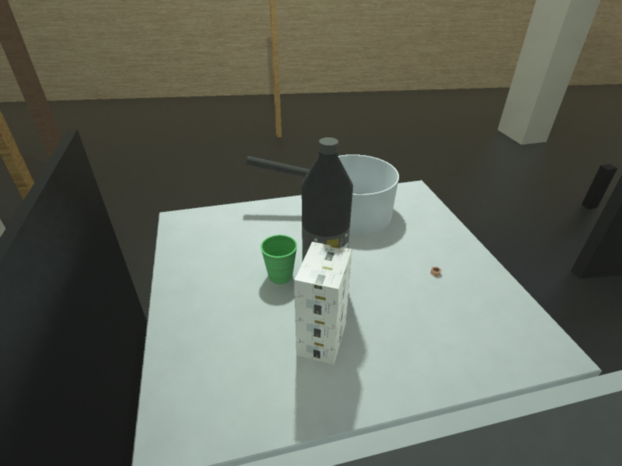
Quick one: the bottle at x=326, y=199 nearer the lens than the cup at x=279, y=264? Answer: yes
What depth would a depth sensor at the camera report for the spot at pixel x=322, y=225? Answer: 67.3 cm
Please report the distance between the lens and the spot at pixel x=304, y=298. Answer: 58.6 cm
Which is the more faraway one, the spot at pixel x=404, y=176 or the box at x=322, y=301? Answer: the spot at pixel x=404, y=176
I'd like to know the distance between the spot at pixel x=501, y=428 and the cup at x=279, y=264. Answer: 46.8 cm
